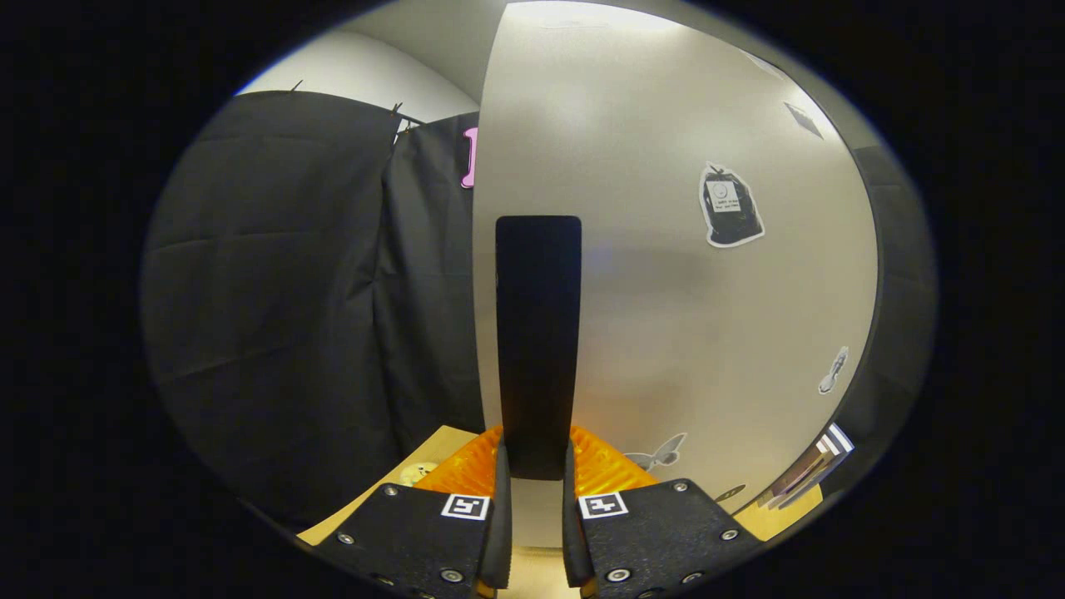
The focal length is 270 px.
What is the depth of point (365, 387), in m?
0.867
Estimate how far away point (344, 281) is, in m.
0.792
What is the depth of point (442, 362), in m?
0.930
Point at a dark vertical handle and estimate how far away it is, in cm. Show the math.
Location: (537, 240)
Edge pixels: (498, 348), (577, 348)
Apparent size = 577 − 498 = 79 px
Physical size ≈ 3.0 cm
Depth = focal length × physical size / apparent size = 270 × 3.0 / 79 = 10.3 cm
